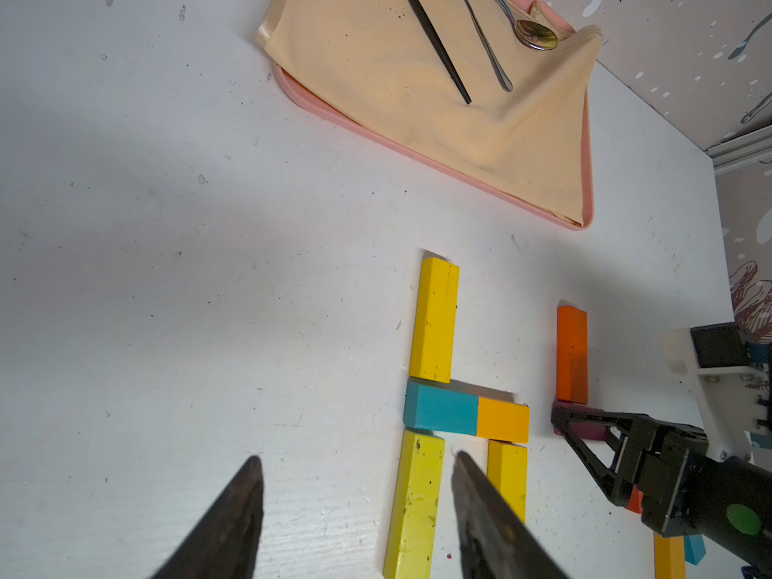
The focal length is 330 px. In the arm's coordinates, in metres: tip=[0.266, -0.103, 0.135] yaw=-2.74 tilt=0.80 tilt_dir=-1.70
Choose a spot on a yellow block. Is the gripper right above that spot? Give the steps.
Yellow block: at (410, 547)
Spot straight below the gripper: (263, 408)
Offset right in the picture ≈ 0.099 m
Offset up in the picture ≈ -0.088 m
Picture right, in the arm's axes = (cos(yaw), sin(yaw)) = (cos(-2.74), sin(-2.74)) = (-0.920, -0.391)
Picture up, in the arm's axes = (-sin(yaw), cos(yaw)) = (0.391, -0.920)
Move = offset right · picture right + offset up · picture up = 0.099 · (-0.920, -0.391) + (-0.088) · (0.391, -0.920) = (-0.125, 0.042) m
New position = tip + move = (0.266, -0.103) + (-0.125, 0.042) = (0.141, -0.061) m
Length of the move = √((-0.125)² + 0.042²) = 0.132 m
Lined up (within 0.02 m)? 0.132 ≥ 0.02, so no
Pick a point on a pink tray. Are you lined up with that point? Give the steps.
Pink tray: at (300, 95)
Spot straight below the gripper: (263, 408)
Offset right in the picture ≈ 0.012 m
Offset up in the picture ≈ 0.203 m
Picture right, in the arm's axes = (cos(yaw), sin(yaw)) = (cos(-2.74), sin(-2.74)) = (-0.920, -0.391)
Picture up, in the arm's axes = (-sin(yaw), cos(yaw)) = (0.391, -0.920)
Move = offset right · picture right + offset up · picture up = 0.012 · (-0.920, -0.391) + 0.203 · (0.391, -0.920) = (0.068, -0.191) m
New position = tip + move = (0.266, -0.103) + (0.068, -0.191) = (0.334, -0.294) m
Length of the move = √(0.068² + (-0.191)²) = 0.203 m
Lined up (within 0.02 m)? 0.203 ≥ 0.02, so no
